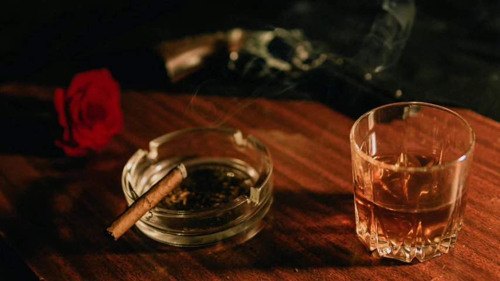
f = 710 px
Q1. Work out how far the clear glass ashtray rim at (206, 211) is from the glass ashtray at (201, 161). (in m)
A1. about 0.096 metres

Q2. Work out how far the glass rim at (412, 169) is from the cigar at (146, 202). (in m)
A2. about 0.183 metres

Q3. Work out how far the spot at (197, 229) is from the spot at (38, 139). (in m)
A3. about 0.204 metres

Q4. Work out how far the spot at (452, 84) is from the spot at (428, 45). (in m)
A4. about 0.102 metres

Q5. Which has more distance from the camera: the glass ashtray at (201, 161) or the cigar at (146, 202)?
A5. the glass ashtray

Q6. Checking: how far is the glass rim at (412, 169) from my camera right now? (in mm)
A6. about 423 millimetres

